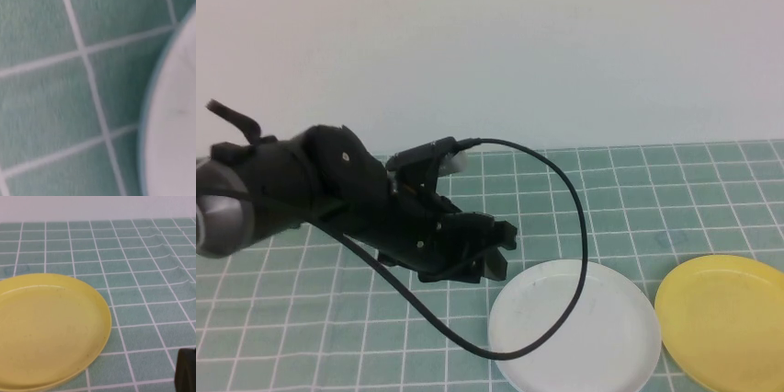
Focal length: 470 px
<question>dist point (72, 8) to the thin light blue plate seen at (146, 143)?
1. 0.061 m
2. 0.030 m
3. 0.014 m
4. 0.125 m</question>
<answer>1</answer>
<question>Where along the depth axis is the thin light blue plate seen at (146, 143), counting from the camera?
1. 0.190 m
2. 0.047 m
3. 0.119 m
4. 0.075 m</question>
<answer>1</answer>
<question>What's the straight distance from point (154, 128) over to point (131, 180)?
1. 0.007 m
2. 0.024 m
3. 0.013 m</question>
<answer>2</answer>
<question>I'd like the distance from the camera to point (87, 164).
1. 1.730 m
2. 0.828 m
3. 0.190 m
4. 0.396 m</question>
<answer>3</answer>
